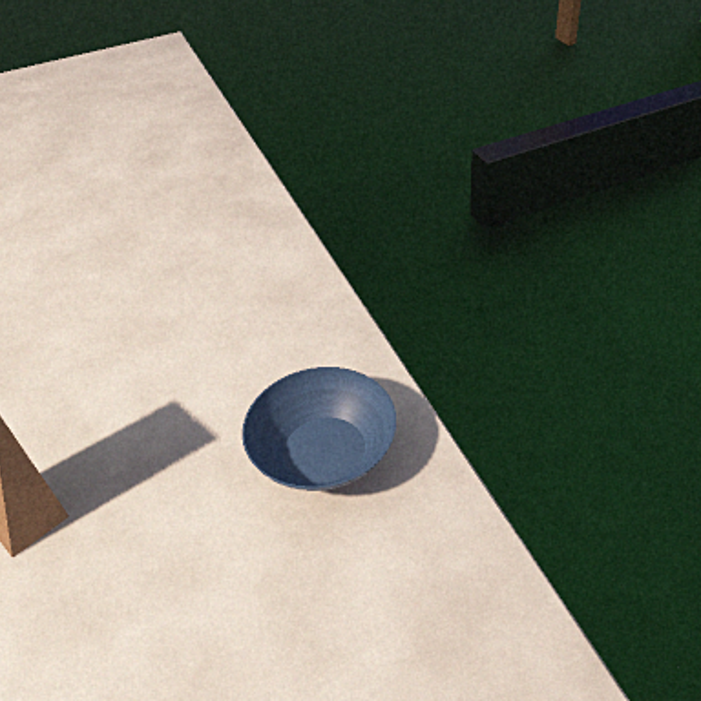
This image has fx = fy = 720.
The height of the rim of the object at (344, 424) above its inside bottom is 1.2 inches.
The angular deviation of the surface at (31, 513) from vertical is 0 deg.
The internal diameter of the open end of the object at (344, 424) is 4.2 inches.
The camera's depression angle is 45 deg.
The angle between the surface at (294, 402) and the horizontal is 49 deg.
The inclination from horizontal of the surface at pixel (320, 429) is 0 deg.
